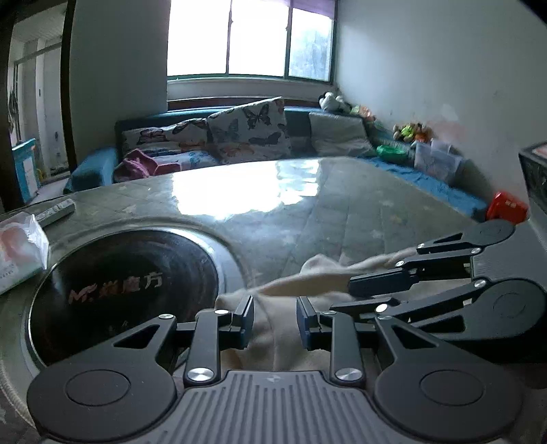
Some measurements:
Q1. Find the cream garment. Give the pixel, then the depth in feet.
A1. (x=318, y=273), 0.7 feet

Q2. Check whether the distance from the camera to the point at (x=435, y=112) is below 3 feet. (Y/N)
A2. N

